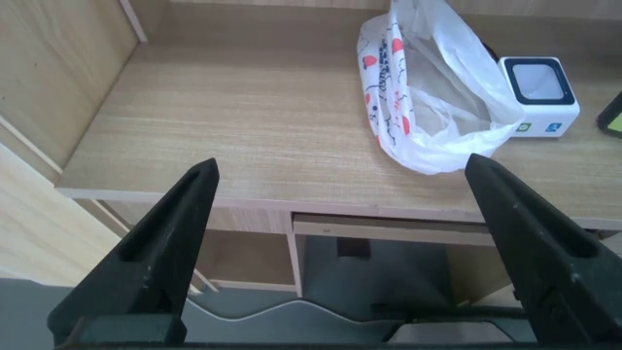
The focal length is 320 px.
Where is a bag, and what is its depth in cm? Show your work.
Pixel: (445, 112)
Edge pixels: (369, 119), (487, 52)
Size in pixels = √((487 − 369)² + (119 − 52)²) = 136 px
True size ≈ 20.0 cm
Depth = focal length × true size / size in pixels = 320 × 20.0 / 136 = 47.1 cm
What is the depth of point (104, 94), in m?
0.50
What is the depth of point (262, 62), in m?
0.55
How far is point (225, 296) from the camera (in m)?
0.98
